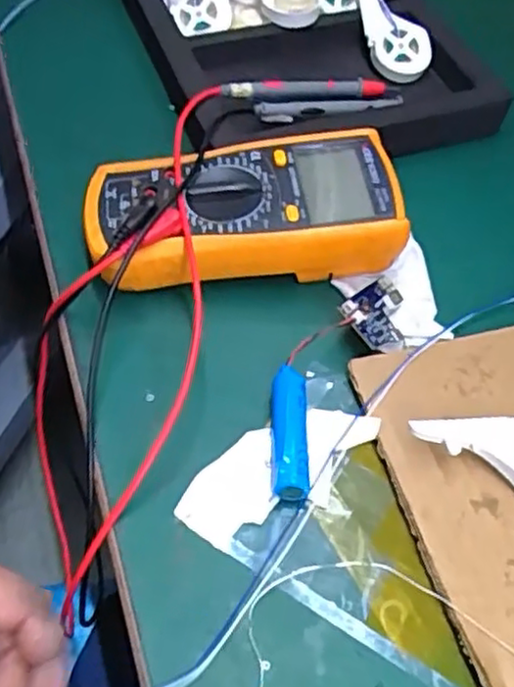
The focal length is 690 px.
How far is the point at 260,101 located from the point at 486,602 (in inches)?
13.53

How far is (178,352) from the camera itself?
0.389 meters

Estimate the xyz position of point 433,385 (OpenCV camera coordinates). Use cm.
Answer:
(9.6, 2.4, 37.4)

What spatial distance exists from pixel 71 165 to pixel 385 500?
504mm

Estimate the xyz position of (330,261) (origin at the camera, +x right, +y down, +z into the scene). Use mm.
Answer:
(43, -47, 400)

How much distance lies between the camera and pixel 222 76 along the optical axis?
1.610ft

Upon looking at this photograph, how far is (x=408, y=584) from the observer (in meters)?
0.313

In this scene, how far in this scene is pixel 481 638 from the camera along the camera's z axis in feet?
0.983

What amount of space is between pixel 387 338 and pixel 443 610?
0.489ft

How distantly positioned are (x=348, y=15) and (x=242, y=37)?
8.8 centimetres

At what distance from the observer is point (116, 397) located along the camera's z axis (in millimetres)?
370

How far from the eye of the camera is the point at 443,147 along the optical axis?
49.6 cm

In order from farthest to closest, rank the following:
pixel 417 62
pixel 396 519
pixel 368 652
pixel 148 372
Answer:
pixel 417 62, pixel 148 372, pixel 396 519, pixel 368 652

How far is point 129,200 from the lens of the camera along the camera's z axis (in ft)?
1.333

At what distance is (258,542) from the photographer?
32.7cm

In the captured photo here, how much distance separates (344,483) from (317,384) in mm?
58

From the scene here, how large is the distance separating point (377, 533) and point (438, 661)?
0.062 meters

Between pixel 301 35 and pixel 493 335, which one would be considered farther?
pixel 301 35

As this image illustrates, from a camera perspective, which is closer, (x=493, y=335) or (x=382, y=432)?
(x=382, y=432)

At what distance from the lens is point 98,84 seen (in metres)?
0.639

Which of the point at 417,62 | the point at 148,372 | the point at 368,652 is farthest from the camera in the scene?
the point at 417,62

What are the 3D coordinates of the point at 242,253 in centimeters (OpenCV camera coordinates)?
(-0.8, -5.0, 39.0)
